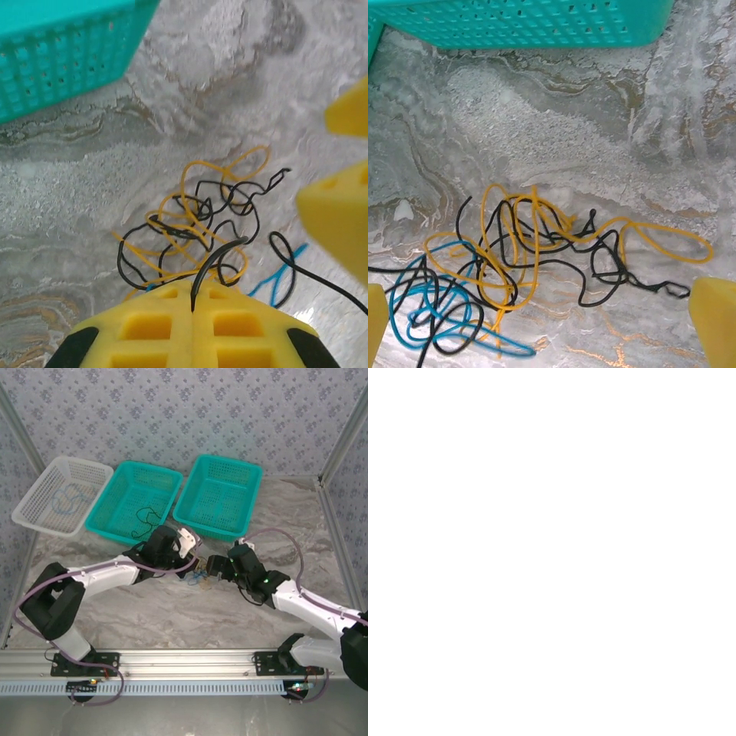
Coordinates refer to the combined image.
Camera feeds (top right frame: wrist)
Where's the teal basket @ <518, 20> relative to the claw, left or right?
That's left.

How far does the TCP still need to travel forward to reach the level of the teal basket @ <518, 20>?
14.0 centimeters more.

